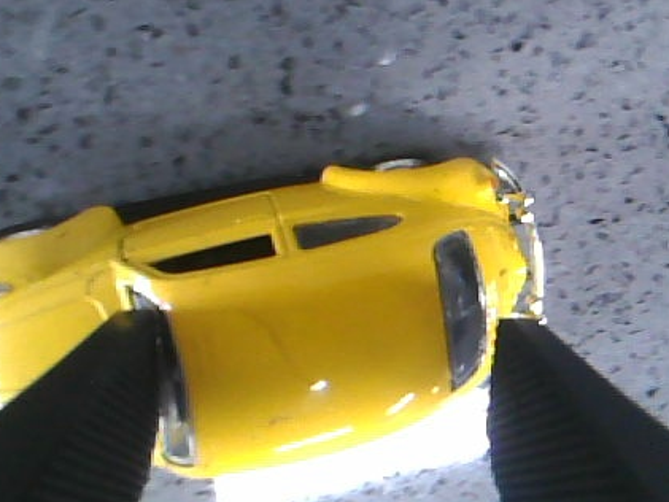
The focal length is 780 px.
Is the point at (518,226) out past 40 cm from the camera? Return a boolean.
false
Tell me the distance between the camera and the point at (242,301). Give it in cm.
11.2
Give me the range from the camera to the point at (245,234). Give it in cm.
12.0
